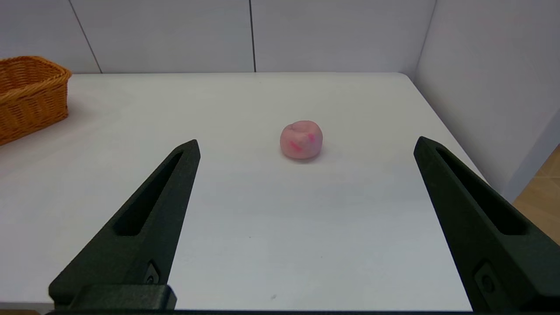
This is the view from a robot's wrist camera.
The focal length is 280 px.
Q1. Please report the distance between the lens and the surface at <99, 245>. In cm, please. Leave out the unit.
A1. 7.2

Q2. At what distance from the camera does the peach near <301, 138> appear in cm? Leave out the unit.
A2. 39.1

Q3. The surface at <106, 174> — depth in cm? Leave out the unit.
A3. 40.5

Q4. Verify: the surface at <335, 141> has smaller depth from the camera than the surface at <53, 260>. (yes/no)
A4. No

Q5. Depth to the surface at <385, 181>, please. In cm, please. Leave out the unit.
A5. 38.4

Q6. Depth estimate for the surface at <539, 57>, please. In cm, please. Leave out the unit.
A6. 33.3

